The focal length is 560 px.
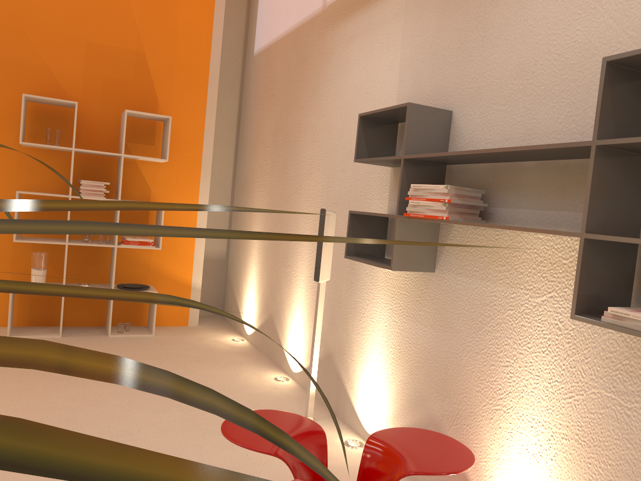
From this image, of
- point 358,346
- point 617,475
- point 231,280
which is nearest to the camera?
point 617,475

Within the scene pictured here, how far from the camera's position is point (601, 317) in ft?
5.31

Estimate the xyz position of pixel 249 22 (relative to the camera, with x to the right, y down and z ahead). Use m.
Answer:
(-0.75, -2.30, 5.87)

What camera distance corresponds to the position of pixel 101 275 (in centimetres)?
522

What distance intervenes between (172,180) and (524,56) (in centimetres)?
388

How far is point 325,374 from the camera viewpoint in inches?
147

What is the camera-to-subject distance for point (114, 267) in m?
4.88

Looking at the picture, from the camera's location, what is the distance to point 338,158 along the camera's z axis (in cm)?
377

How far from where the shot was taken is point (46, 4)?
4819 millimetres

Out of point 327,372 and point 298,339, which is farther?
point 298,339

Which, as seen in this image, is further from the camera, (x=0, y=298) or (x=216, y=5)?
(x=216, y=5)

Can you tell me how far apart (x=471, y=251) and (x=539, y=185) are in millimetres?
461

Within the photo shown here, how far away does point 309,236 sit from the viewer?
225mm

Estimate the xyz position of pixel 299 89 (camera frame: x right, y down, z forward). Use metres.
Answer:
(-0.17, -1.21, 4.48)

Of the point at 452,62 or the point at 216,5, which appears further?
the point at 216,5

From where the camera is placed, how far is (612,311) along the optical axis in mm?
1574

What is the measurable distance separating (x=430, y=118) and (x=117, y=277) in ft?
12.2

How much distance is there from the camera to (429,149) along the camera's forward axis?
8.68 ft

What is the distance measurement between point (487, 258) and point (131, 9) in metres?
4.27

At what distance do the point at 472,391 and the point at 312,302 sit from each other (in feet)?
5.74

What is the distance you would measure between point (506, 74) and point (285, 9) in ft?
10.1

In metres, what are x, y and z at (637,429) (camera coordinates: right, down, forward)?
(1.00, 0.60, 1.75)

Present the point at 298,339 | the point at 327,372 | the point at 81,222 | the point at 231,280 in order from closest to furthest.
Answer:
the point at 81,222
the point at 327,372
the point at 298,339
the point at 231,280
